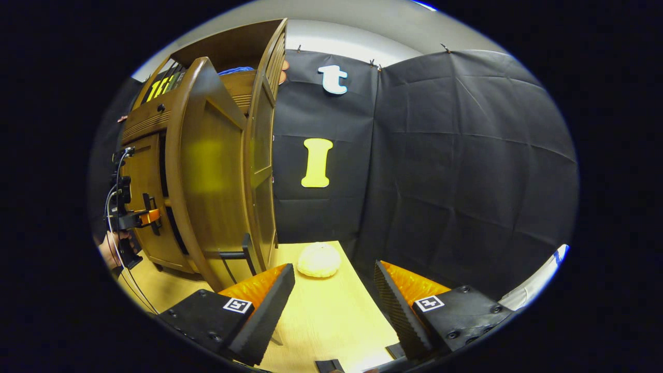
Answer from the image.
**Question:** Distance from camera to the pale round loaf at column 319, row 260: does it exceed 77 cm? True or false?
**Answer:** False.

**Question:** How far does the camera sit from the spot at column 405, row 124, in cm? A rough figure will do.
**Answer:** 82 cm.

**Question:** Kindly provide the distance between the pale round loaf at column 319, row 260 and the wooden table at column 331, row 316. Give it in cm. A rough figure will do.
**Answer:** 26 cm.

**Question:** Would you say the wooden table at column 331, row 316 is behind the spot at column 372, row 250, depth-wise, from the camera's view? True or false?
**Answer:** False.

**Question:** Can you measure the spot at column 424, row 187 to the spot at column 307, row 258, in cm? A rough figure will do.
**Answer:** 67 cm.

